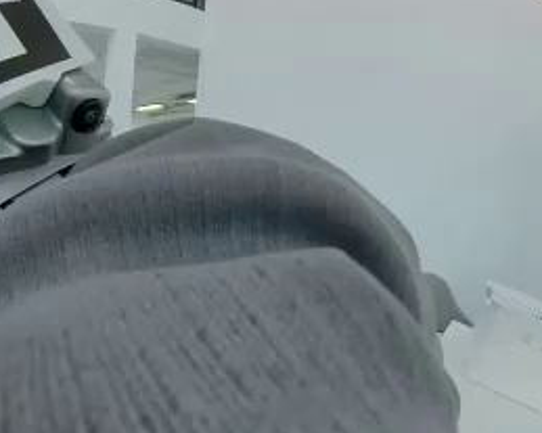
Question: How far off is the spot at (x=107, y=70) from whoever took this picture? Use a full sentence.
Answer: The z-distance from the camera to the spot at (x=107, y=70) is 2.97 metres.

Question: How far away does the spot at (x=126, y=55) sit from the point where this was shot? Use a full sentence.
Answer: In this image, the depth of the spot at (x=126, y=55) is roughly 3.00 metres.

Question: From this vantage point, how far off is the spot at (x=407, y=126)? Use a full sentence.
Answer: Along the camera's viewing axis, the spot at (x=407, y=126) is 2.08 metres out.

Question: The spot at (x=107, y=70) from the spot at (x=302, y=118), distance? Use a full sentence.
Answer: The vector from the spot at (x=107, y=70) to the spot at (x=302, y=118) has a length of 1.98 metres.

Question: Let me know the depth of the spot at (x=419, y=180). Use a full sentence.
Answer: Relative to the camera, the spot at (x=419, y=180) sits at a depth of 2.02 metres.

Question: How far into the scene is the spot at (x=467, y=134), counting from the camera? Use a full sentence.
Answer: The range from the camera to the spot at (x=467, y=134) is 1.83 metres.

Question: Figure out whether the spot at (x=302, y=118) or the spot at (x=469, y=220) is nearer the camera. Use a full sentence.
Answer: Weighing the spot at (x=469, y=220) against the spot at (x=302, y=118) for camera distance, the nearer is the spot at (x=469, y=220).

